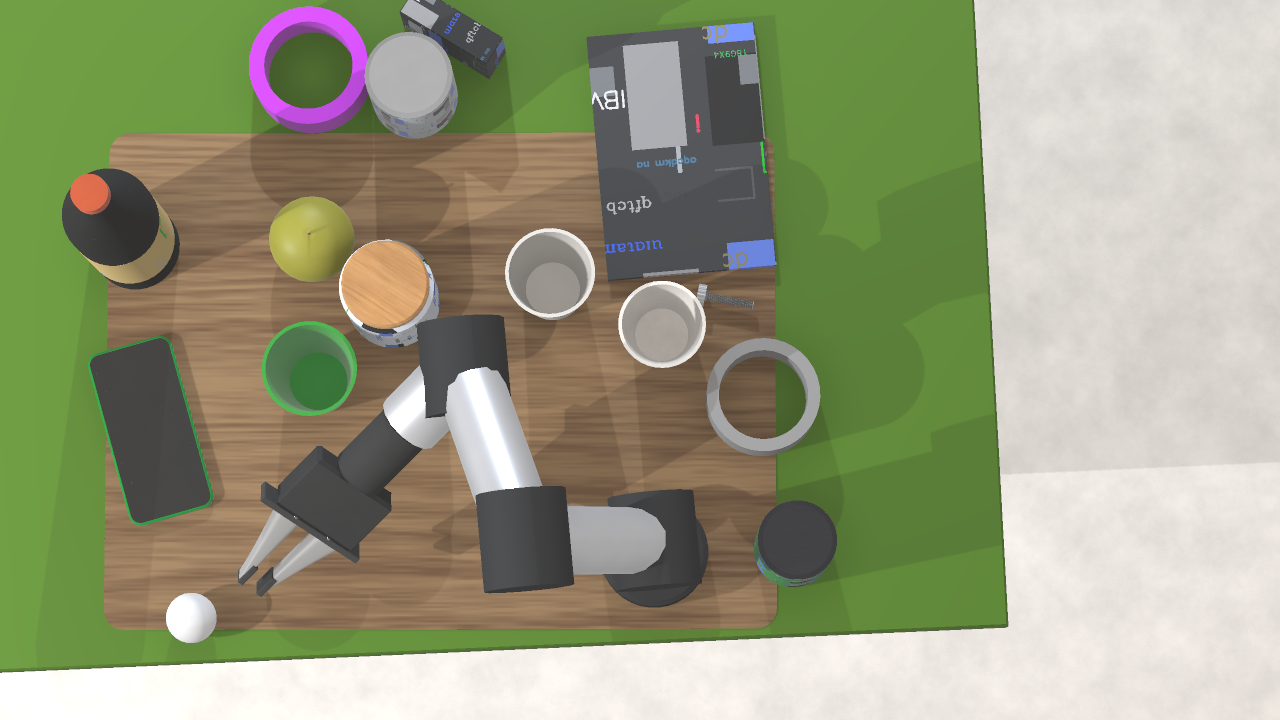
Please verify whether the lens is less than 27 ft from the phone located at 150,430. yes
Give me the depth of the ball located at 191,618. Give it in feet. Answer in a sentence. Seen from the camera, the ball located at 191,618 lies at a depth of 11.3 ft.
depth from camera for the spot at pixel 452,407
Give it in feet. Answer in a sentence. Relative to the camera, the spot at pixel 452,407 sits at a depth of 10.6 ft.
